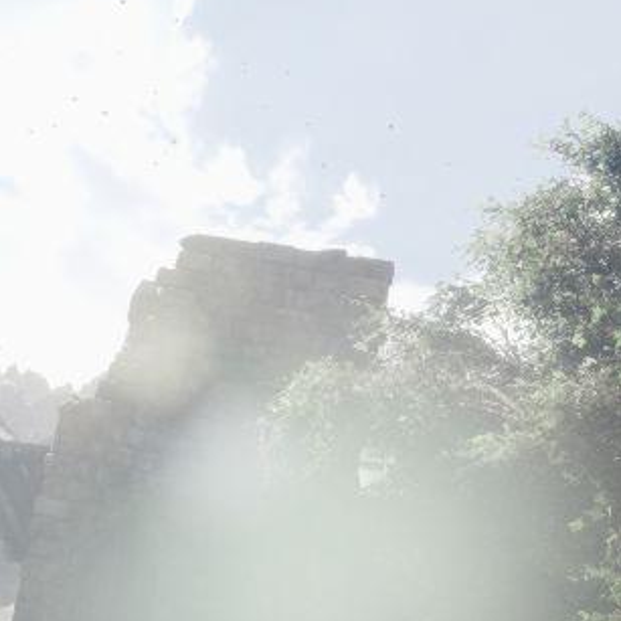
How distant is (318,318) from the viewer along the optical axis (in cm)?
1307

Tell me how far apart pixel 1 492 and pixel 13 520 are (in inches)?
25.4

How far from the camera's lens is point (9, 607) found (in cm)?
2357

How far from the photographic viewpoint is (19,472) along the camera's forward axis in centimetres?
1389

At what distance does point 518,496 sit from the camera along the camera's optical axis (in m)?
6.01

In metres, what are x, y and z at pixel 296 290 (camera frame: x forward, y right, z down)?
(13.20, -0.37, -0.32)

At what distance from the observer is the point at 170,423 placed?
40.2 ft

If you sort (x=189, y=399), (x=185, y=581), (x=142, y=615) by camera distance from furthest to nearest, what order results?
1. (x=142, y=615)
2. (x=189, y=399)
3. (x=185, y=581)

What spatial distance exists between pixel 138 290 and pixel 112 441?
19.8 feet

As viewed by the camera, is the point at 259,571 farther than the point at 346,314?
No

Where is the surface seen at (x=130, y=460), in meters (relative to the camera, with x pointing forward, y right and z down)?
(11.99, -3.53, 2.95)

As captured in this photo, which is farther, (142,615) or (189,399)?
(142,615)

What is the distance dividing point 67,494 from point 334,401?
7213 millimetres

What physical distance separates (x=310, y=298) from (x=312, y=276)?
457mm

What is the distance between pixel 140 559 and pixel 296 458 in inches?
288

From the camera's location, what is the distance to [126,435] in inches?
477

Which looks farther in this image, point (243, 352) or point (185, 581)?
point (243, 352)

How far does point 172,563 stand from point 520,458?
26.4 feet

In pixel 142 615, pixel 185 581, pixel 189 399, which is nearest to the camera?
pixel 185 581

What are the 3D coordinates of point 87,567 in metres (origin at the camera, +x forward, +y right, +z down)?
(11.50, -4.31, 5.01)

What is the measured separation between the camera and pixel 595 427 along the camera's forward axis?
5438 millimetres

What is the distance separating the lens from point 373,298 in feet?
43.4

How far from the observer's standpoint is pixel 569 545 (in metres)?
5.74
